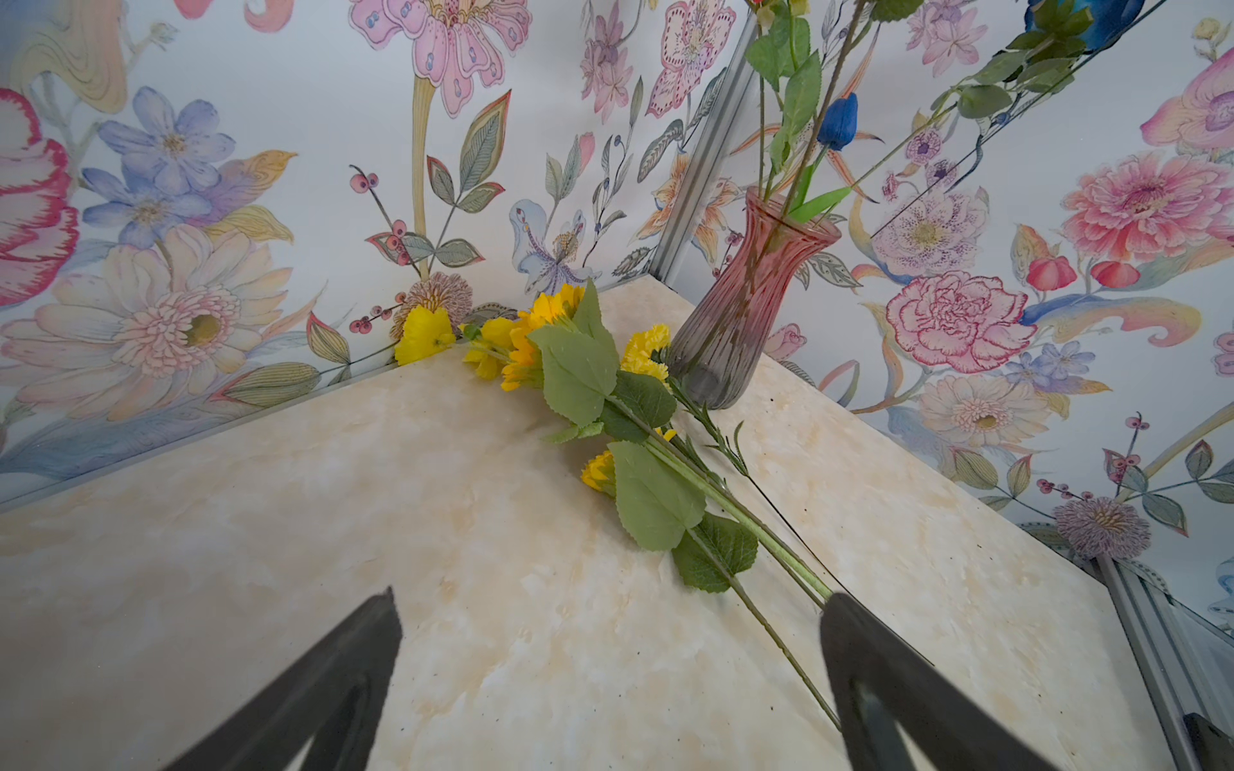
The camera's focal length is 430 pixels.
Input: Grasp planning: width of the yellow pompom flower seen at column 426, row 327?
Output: 47 millimetres
